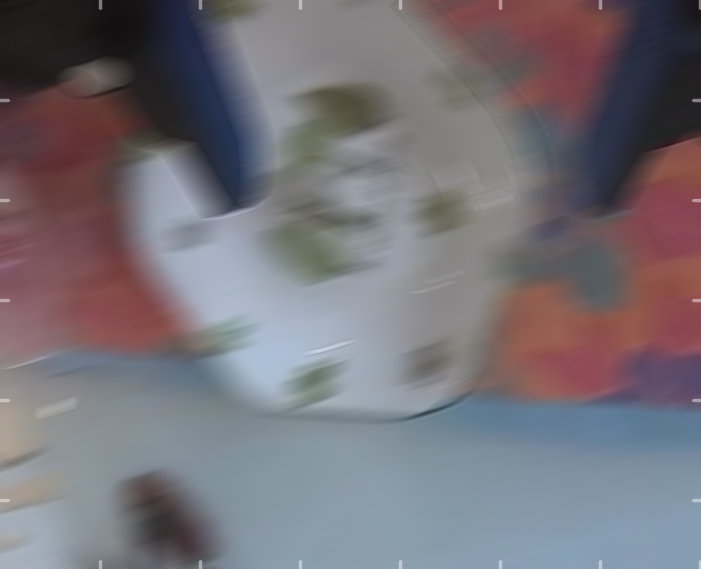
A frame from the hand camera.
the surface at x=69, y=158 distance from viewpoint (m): 0.37
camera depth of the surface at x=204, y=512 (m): 0.45
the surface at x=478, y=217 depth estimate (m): 0.23
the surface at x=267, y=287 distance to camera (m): 0.30
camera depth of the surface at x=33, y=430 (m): 0.57
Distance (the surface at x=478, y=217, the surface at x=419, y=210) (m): 0.03
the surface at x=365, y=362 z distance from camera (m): 0.27
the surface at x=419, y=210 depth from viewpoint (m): 0.25
